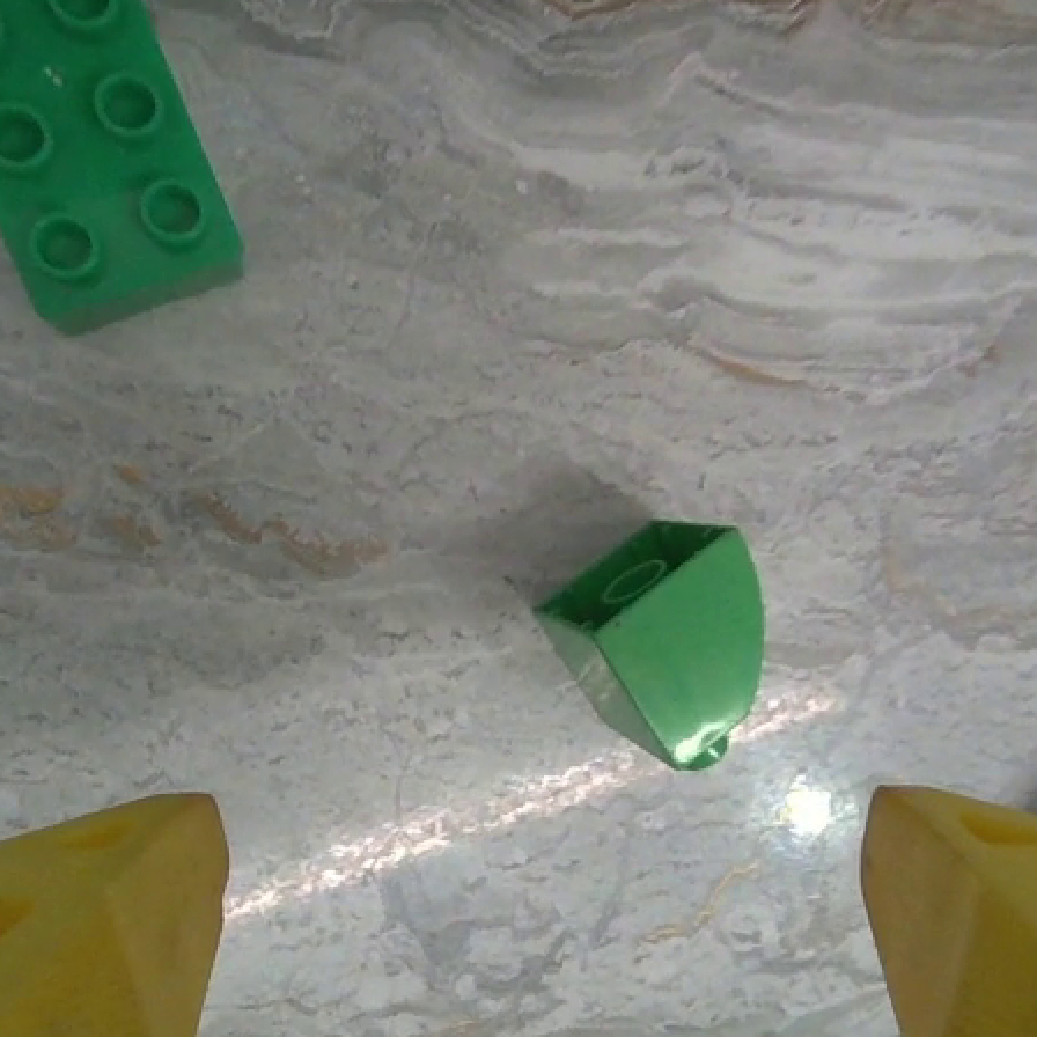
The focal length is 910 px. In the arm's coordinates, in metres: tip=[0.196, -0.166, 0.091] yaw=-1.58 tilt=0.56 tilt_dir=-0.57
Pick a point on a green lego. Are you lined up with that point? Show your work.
Green lego: at (45, 63)
Where the gripper would land: (406, 697)
Offset right in the picture ~ -0.057 m
Offset up in the picture ~ 0.099 m
Picture right, in the arm's axes = (cos(yaw), sin(yaw)) = (cos(-1.58), sin(-1.58)) = (-0.009, -1.000)
Picture up, in the arm's axes = (-sin(yaw), cos(yaw)) = (1.000, -0.009)
Move = offset right * picture right + offset up * picture up = -0.057 * (-0.009, -1.000) + 0.099 * (1.000, -0.009) = (0.100, 0.056) m
Target = tip + move = (0.196, -0.166) + (0.100, 0.056) = (0.296, -0.110) m
Distance to move = sqrt(0.100**2 + 0.056**2) = 0.115 m
Lined up (within 0.02 m)? 0.115 >= 0.02, so no
